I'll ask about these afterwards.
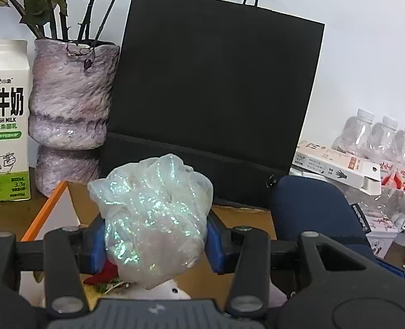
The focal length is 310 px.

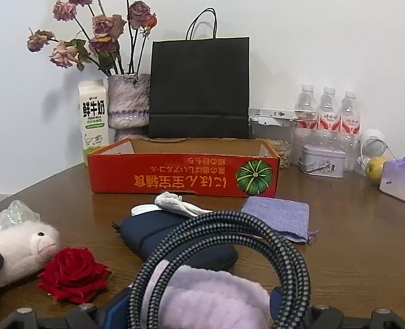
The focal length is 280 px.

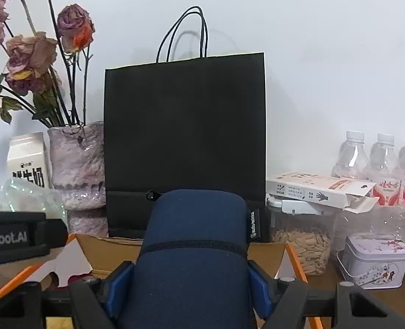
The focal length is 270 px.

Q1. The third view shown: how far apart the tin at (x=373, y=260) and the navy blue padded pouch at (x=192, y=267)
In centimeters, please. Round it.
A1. Around 33 cm, point to point.

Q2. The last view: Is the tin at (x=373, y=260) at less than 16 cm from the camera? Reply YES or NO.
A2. NO

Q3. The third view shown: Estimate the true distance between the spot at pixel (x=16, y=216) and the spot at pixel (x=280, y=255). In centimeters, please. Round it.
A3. roughly 34 cm

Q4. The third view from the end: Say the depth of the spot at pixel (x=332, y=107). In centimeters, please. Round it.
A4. It's about 49 cm away.

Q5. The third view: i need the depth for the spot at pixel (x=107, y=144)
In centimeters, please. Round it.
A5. The depth is 41 cm.

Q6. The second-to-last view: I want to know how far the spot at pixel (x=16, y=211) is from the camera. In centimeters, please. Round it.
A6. I'd say 28 cm.

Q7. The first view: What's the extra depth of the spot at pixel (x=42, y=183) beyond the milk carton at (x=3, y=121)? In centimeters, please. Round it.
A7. The spot at pixel (x=42, y=183) sits 8 cm further back.

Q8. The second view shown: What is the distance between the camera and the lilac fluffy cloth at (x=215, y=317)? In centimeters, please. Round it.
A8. Approximately 14 cm.

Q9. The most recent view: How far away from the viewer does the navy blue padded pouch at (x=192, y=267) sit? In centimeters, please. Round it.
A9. The depth is 11 cm.

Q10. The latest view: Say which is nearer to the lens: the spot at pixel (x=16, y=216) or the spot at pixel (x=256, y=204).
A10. The spot at pixel (x=16, y=216) is closest.

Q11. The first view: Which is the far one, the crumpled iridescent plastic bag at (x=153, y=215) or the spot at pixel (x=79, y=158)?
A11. The spot at pixel (x=79, y=158) is more distant.

